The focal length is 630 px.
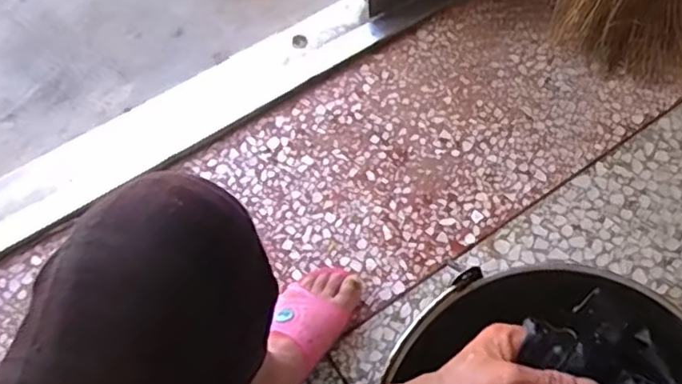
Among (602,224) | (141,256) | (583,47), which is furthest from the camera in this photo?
(583,47)

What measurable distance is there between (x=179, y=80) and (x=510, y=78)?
51.4 cm

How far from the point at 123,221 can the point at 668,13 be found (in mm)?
858

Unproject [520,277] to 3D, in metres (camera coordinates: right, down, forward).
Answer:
(0.162, 0.076, 0.547)

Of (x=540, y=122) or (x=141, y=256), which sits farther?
(x=540, y=122)

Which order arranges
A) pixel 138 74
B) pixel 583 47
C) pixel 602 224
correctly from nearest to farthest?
pixel 602 224 → pixel 583 47 → pixel 138 74

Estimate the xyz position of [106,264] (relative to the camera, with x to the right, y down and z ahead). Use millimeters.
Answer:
(-126, 41, 382)

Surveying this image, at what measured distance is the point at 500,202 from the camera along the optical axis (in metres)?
0.875

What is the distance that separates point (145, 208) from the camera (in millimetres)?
392

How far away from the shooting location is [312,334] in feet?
2.508

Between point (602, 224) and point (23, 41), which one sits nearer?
point (602, 224)

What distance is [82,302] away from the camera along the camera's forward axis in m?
0.378

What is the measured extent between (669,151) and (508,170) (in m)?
0.249

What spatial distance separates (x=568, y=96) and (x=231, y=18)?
1.824ft

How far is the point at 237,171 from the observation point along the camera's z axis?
94.2cm

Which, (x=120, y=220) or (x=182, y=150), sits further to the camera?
(x=182, y=150)

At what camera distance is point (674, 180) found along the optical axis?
2.816ft

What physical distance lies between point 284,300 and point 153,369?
408 mm

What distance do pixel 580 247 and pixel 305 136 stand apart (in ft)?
1.406

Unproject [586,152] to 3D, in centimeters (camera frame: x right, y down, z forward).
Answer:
(36.6, -5.9, 89.2)

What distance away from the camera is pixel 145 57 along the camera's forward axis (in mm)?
1061

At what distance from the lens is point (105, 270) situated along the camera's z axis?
0.381 m

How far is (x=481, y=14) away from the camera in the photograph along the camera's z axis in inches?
39.70
